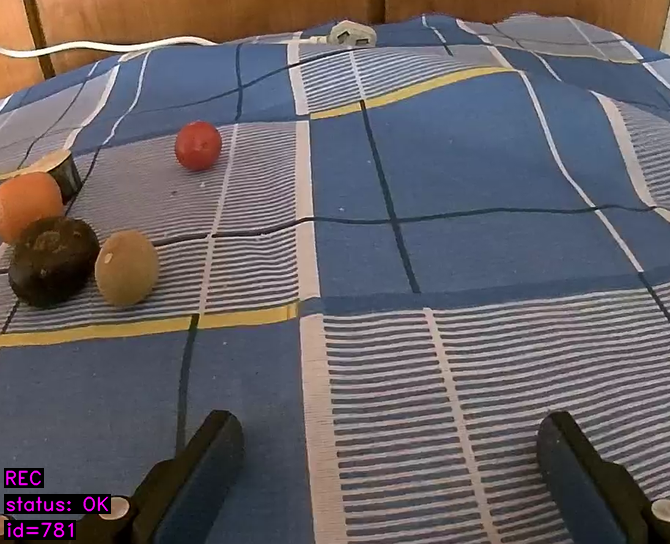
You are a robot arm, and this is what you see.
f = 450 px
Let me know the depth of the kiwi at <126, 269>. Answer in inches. That's 5.9 inches.
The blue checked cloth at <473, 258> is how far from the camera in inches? Maybe 6.5 inches.
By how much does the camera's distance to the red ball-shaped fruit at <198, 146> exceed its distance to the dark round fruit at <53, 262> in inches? That's about 2.5 inches.
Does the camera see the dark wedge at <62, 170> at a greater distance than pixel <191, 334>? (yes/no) yes
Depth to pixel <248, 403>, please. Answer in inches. 5.0 inches.
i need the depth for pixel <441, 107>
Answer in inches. The camera is 9.4 inches from pixel <441, 107>.
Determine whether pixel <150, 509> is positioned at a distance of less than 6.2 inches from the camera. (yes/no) yes
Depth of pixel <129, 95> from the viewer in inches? 12.7 inches.
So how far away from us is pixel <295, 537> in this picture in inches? Maybe 3.7 inches.
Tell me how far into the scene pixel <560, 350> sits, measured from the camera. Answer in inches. The camera is 5.1 inches from pixel <560, 350>.
